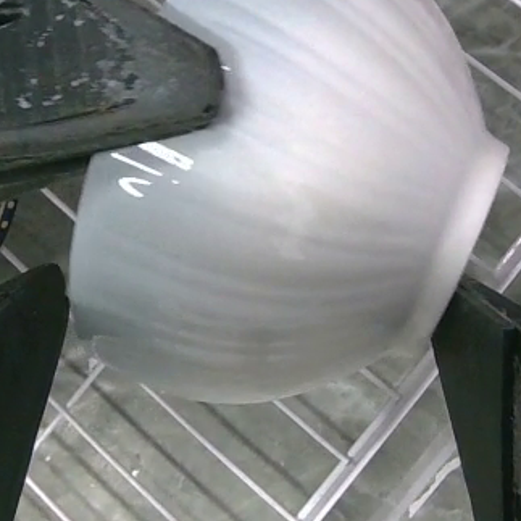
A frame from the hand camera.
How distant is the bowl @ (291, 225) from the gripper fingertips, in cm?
4.3

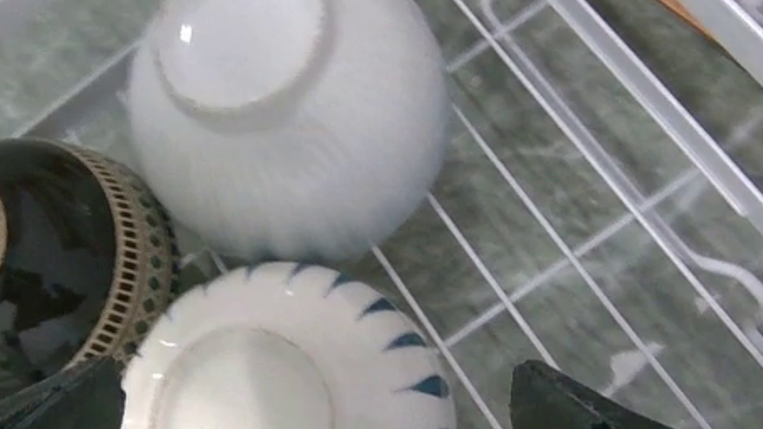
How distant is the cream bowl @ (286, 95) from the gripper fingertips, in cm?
8.3

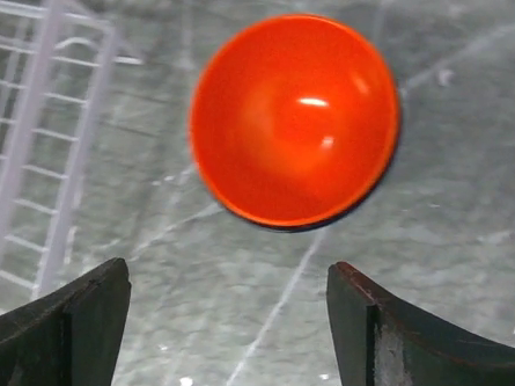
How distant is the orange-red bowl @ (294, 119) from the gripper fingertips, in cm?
14.9

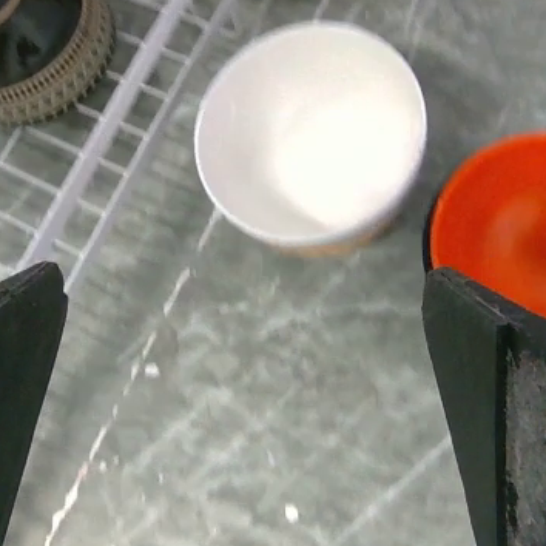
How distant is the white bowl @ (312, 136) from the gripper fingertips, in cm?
21.0

